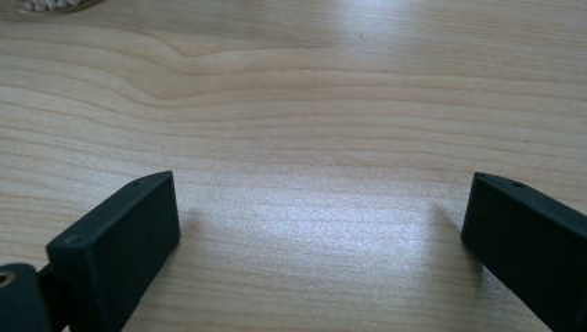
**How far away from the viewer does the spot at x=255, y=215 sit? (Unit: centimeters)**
Approximately 10.2 cm.

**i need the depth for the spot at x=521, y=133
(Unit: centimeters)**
Its depth is about 11.8 cm.

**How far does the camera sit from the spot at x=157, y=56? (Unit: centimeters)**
Approximately 13.6 cm.

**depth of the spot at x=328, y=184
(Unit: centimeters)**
Somewhere near 10.7 cm.

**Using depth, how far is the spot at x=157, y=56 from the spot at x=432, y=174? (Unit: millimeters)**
I get 127 mm.

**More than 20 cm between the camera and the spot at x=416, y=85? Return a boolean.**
False

